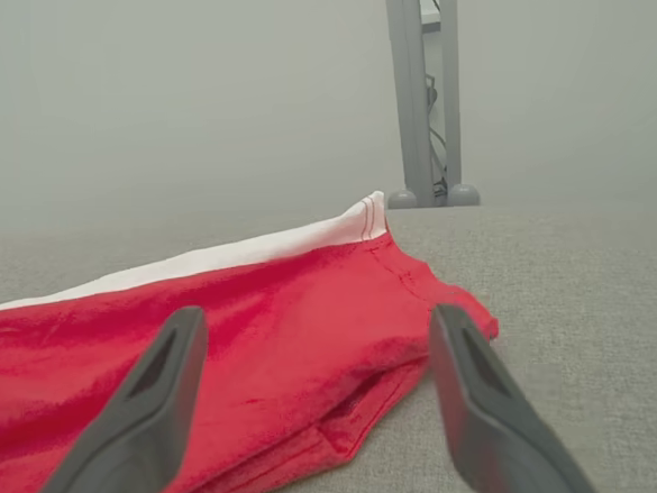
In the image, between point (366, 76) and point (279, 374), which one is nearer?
point (279, 374)

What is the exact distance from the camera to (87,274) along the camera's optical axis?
1.333 ft

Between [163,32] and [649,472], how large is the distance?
68.3cm

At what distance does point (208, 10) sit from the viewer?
665mm

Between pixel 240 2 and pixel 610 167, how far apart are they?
18.40 inches

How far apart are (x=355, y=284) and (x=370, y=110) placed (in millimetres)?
435

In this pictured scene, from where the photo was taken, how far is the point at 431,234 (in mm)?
365

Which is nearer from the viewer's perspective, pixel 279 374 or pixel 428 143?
pixel 279 374

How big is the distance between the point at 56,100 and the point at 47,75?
34 millimetres

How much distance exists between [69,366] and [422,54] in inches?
20.93

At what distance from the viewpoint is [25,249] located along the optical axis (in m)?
0.48

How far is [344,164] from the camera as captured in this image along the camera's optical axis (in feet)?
2.36

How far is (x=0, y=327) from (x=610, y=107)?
2.021 feet

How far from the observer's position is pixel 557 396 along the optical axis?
22.2cm

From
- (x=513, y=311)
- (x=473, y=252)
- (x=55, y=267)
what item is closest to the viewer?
(x=513, y=311)

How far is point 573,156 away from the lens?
0.65m

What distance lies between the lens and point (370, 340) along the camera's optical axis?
224mm

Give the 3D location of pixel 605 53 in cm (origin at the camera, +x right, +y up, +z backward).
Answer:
(28.8, 20.1, -59.2)

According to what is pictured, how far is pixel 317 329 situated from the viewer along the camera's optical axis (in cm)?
24.6

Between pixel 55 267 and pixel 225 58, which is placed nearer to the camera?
pixel 55 267

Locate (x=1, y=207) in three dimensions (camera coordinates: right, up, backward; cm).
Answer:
(-53.9, 6.4, -89.1)

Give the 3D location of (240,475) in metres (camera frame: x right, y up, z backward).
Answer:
(-0.032, -0.083, -0.195)

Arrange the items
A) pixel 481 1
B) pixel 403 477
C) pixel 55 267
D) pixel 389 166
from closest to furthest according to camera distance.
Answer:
pixel 403 477 → pixel 55 267 → pixel 481 1 → pixel 389 166
